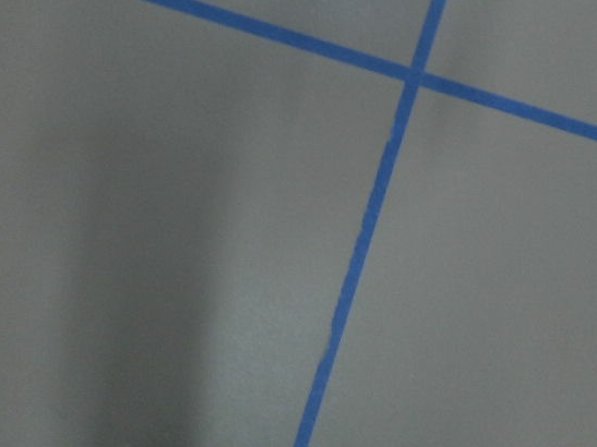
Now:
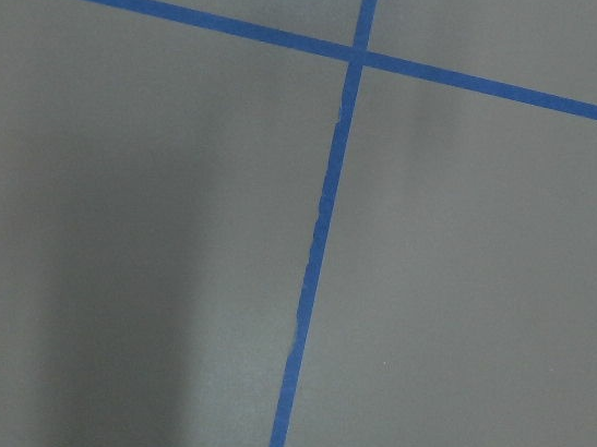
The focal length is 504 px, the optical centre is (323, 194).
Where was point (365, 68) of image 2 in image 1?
[420, 88]
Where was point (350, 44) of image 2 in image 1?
[408, 63]
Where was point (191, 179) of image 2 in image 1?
[242, 184]
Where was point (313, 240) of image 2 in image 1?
[354, 253]
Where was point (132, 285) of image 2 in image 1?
[178, 280]
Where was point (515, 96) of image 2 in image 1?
[566, 128]
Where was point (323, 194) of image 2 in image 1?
[368, 209]
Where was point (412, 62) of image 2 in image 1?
[467, 86]
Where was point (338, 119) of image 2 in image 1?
[390, 137]
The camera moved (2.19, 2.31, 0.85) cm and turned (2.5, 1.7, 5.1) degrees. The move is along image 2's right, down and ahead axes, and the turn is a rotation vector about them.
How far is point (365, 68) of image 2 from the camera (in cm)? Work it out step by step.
Match in image 1: (420, 88)
Lens distortion: small
Corrected for the turn = (420, 88) rotated by (-2.5, -1.7, -5.1) degrees = (395, 104)
Shift in y = 104 - 68 = 36 px
Pixels from centre = 104 - 194 = -90 px
Depth = (focal length · move down - pixels from centre · move ahead) / shift = (504 · 2.31 - (-90) · 0.85) / 36 = (1164.24 - (-76.5)) / 36 = 1240.74 / 36 = 34.5 cm
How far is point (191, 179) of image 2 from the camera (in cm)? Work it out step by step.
Match in image 1: (242, 184)
Lens distortion: small
Corrected for the turn = (242, 184) rotated by (-2.5, -1.7, -5.1) degrees = (227, 214)
Shift in x = 227 - 191 = 36 px
Pixels from centre = 227 - 323 = -96 px
Depth = (focal length · move right - pixels from centre · move ahead) / shift = (504 · 2.19 - (-96) · 0.85) / 36 = (1103.76 - (-81.6)) / 36 = 1185.36 / 36 = 32.9 cm
